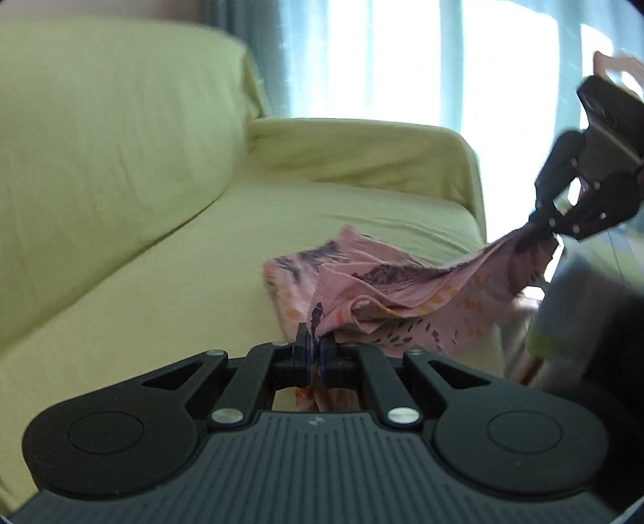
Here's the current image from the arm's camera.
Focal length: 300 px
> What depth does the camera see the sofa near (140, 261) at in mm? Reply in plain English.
It's about 429 millimeters away.
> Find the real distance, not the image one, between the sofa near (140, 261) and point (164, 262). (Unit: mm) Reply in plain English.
46 millimeters or so.
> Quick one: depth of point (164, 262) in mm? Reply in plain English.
431 millimeters.
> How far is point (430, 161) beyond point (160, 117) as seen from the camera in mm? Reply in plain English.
235 millimeters.
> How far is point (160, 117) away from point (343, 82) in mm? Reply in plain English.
I get 571 millimeters.
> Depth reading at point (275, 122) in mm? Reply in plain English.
Looks like 725 millimeters.
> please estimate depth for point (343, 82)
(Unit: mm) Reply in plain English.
769 millimeters or so.
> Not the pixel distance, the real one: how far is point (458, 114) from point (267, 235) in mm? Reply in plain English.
Roughly 654 millimeters in a straight line.
